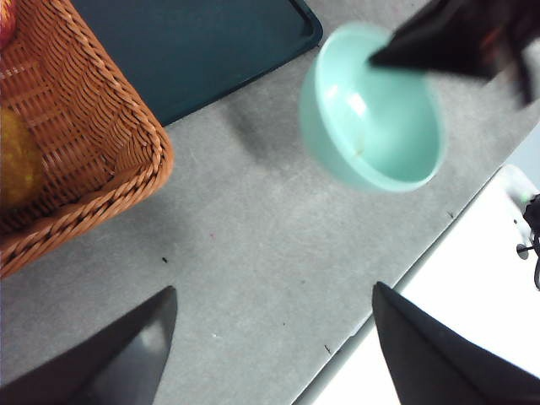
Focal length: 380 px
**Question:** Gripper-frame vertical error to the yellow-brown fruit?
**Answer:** Up 1.2 cm

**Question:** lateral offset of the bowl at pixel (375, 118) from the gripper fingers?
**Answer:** Right 8.9 cm

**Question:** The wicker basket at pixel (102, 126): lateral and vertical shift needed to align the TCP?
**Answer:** Left 13.3 cm, then up 2.3 cm

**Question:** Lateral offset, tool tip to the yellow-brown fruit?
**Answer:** Left 16.4 cm

